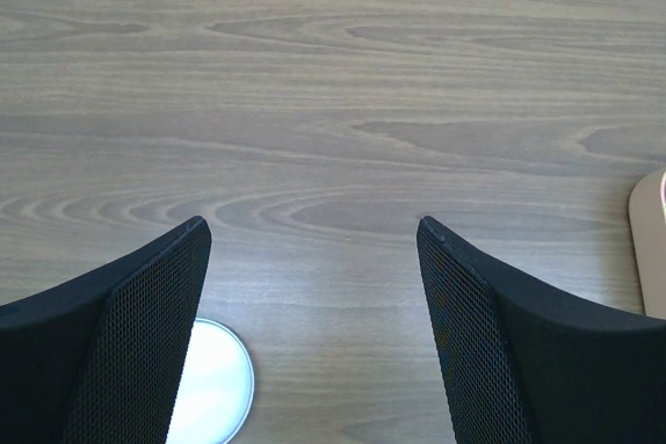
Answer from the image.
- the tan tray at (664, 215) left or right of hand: right
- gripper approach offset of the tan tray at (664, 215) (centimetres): 9.9
